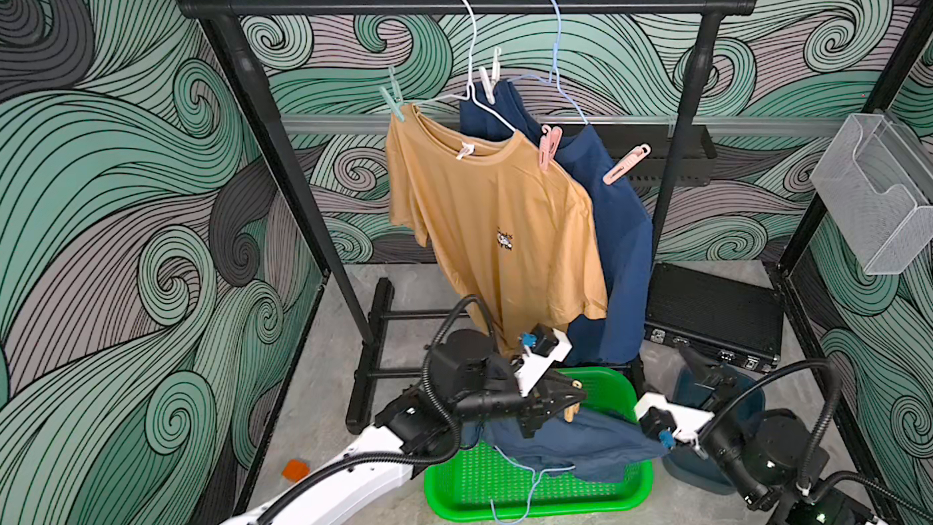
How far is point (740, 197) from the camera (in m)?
1.13
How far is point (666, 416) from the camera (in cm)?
56.5
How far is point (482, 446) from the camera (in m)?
0.84
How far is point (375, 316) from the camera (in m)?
1.09
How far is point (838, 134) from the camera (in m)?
0.92
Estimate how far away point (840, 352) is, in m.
1.07
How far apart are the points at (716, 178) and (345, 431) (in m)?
0.94
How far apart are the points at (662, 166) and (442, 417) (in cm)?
48.4
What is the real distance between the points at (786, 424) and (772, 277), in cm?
82.2
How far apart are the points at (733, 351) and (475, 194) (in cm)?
62.9
